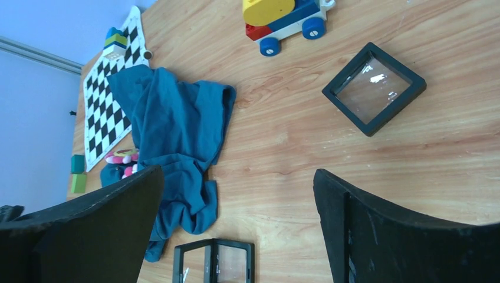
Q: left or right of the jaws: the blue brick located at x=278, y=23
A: right
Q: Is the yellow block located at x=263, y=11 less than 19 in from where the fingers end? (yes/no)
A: yes
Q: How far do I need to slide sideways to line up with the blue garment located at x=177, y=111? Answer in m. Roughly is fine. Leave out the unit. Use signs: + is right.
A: -0.11
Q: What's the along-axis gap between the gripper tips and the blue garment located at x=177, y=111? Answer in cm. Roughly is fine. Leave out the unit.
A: 23
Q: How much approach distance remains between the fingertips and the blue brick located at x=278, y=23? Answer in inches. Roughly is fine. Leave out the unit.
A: 9
